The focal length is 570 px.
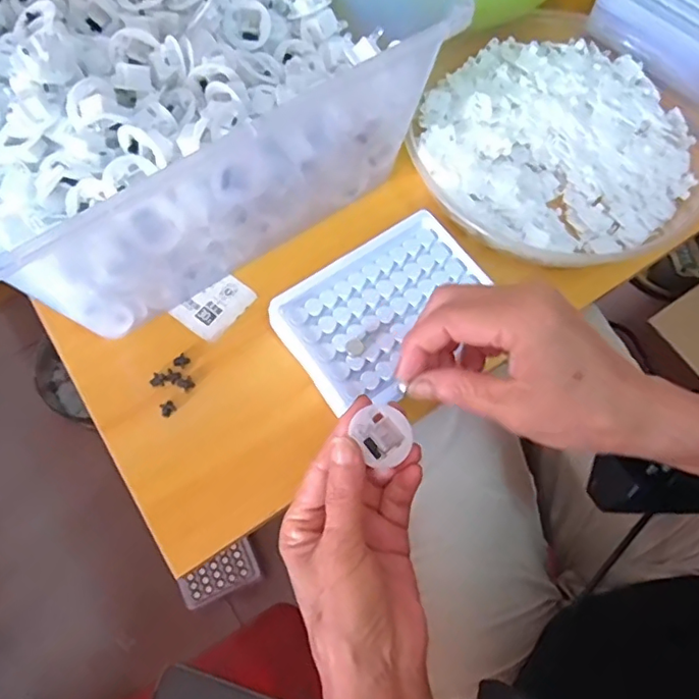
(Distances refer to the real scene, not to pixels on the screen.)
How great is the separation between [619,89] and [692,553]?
1.189 ft

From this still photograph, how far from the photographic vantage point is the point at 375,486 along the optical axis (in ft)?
1.04

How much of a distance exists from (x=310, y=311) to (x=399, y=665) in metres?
0.21

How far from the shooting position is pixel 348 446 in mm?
277

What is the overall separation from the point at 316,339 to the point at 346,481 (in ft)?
0.38

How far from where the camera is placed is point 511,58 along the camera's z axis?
1.523ft

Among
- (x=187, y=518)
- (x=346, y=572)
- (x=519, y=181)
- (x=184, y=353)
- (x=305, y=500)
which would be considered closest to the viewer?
(x=346, y=572)

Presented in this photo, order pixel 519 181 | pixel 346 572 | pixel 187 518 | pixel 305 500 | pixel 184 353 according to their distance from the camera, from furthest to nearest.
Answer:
pixel 519 181 → pixel 184 353 → pixel 187 518 → pixel 305 500 → pixel 346 572

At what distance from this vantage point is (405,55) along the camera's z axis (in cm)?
32.5

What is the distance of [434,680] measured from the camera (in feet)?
1.30

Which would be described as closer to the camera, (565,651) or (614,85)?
(565,651)

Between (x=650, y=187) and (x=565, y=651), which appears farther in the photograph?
(x=650, y=187)

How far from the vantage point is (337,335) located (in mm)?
363

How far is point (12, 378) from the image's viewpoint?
747 mm

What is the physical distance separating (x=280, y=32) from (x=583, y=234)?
0.26 metres

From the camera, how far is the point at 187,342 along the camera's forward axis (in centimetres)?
38.8

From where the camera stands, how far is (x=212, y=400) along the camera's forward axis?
14.74 inches

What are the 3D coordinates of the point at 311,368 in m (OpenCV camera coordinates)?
(-0.025, 0.012, 0.369)

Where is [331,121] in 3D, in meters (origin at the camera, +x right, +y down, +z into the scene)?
(-0.011, -0.136, 0.340)

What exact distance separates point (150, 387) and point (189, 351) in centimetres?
3.5

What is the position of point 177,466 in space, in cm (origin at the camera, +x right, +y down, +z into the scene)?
(-10.8, 7.3, 35.7)

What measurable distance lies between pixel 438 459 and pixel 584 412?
0.520ft

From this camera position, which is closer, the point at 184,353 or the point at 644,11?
the point at 184,353
